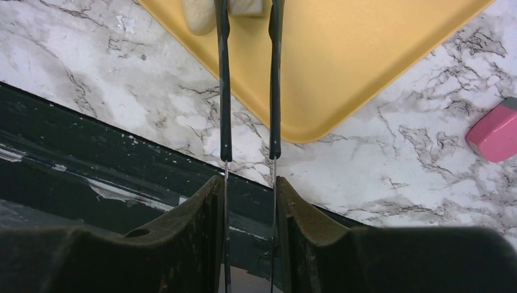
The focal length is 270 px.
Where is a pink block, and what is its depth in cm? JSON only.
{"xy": [494, 131], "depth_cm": 23.5}
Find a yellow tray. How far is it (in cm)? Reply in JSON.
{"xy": [366, 55], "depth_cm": 21.5}
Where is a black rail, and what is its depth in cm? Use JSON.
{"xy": [73, 159], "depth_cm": 25.0}
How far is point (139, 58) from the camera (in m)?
0.212
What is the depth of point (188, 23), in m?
0.189
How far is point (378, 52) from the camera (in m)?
0.214
